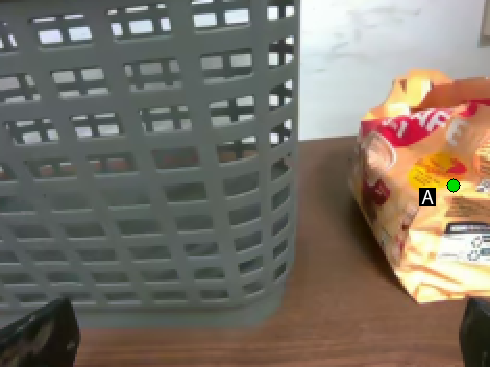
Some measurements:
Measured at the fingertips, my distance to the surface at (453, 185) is 22.3 centimeters.
